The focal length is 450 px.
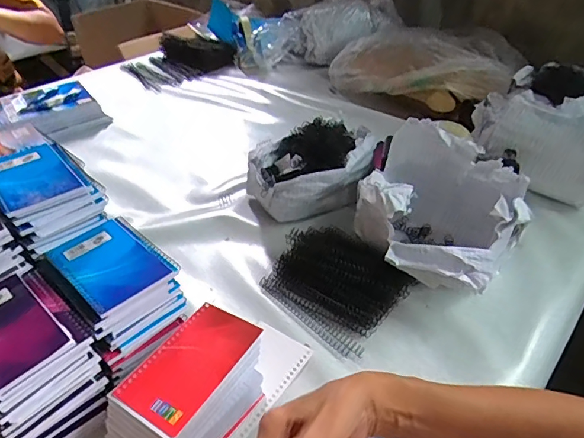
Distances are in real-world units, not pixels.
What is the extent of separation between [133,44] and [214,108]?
0.570 meters

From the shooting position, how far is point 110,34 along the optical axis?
1.700 metres

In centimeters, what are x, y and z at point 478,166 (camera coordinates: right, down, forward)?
(24.6, -7.0, 58.9)

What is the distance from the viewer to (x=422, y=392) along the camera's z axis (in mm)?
364

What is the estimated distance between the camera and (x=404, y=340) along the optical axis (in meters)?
0.521

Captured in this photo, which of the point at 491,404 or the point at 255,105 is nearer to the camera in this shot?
the point at 491,404

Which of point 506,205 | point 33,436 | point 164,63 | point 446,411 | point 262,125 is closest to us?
point 446,411

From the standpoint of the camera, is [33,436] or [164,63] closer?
[33,436]

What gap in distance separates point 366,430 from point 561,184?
1.779ft

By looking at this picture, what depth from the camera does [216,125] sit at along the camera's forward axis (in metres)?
0.990

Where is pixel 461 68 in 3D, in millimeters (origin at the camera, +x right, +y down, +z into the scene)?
(364, -324, 961)

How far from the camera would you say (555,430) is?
1.145ft

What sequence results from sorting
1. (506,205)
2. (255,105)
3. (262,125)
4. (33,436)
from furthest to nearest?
1. (255,105)
2. (262,125)
3. (506,205)
4. (33,436)

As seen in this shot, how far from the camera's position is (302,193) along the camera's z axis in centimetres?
64.8

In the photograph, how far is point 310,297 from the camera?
56.9cm

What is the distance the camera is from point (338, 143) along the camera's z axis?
0.657m

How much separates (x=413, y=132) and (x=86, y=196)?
43.4cm

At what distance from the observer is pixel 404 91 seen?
3.244 ft

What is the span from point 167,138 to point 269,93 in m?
0.272

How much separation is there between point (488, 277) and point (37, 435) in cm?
48.5

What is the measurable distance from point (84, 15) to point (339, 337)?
1.645m

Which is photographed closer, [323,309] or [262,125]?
[323,309]

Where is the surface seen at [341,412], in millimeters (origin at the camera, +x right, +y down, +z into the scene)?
(37, 144, 333)
